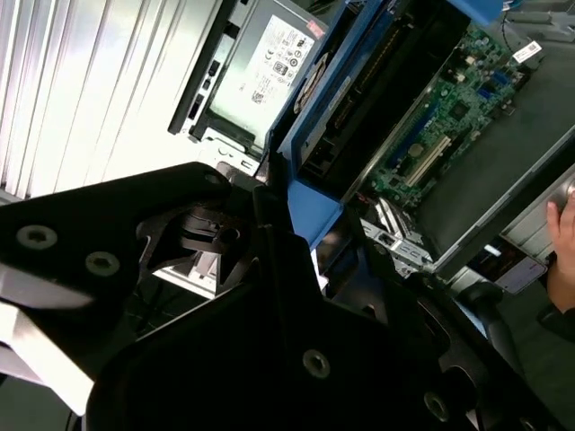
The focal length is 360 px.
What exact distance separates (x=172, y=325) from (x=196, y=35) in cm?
47.2

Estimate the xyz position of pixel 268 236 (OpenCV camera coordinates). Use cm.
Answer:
(-0.5, 0.6, 9.2)

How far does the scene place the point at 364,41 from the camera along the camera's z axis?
132 millimetres

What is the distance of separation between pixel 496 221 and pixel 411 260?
0.366ft

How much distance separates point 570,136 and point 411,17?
32.2 cm

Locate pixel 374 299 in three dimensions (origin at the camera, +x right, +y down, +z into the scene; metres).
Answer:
(0.025, 0.024, 0.100)

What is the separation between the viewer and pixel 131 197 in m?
0.085

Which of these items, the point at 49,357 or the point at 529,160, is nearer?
the point at 49,357

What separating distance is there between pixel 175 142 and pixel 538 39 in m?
0.475

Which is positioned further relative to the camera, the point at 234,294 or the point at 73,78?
the point at 73,78

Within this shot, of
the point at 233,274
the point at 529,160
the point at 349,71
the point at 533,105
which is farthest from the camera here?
the point at 533,105

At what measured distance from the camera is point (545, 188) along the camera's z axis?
0.362 meters

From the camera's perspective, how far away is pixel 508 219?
0.383m

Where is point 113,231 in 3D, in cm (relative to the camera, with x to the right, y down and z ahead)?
(-3.6, 0.4, 7.4)

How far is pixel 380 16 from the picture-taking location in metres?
0.127

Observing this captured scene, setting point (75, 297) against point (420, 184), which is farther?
point (420, 184)

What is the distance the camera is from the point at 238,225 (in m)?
0.109

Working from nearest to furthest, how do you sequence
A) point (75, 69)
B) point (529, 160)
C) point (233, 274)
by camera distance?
point (233, 274)
point (529, 160)
point (75, 69)

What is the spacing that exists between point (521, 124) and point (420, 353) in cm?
45.0

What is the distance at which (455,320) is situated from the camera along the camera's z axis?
109 millimetres

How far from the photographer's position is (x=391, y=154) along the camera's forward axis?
513 millimetres

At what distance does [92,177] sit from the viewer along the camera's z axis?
0.561m

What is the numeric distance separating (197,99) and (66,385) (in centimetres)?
30.4
